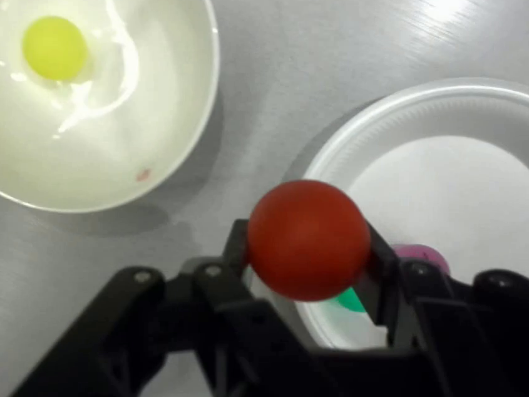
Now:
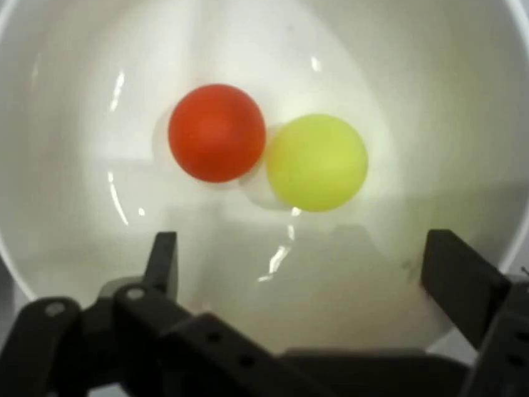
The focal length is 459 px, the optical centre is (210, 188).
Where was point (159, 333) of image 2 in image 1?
on the gripper
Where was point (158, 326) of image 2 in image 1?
on the gripper
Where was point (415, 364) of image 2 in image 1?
on the gripper
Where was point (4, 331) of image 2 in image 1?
out of view
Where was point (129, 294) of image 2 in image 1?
on the gripper
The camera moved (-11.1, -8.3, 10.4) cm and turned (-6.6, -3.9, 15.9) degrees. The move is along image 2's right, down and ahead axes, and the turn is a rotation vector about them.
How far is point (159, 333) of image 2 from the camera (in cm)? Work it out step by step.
Match in image 1: it moves with the camera, so can't triangulate
Depth by eye ≈ 9.6 cm
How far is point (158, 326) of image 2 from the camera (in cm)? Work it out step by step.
Match in image 1: it moves with the camera, so can't triangulate
Depth by eye ≈ 9.9 cm
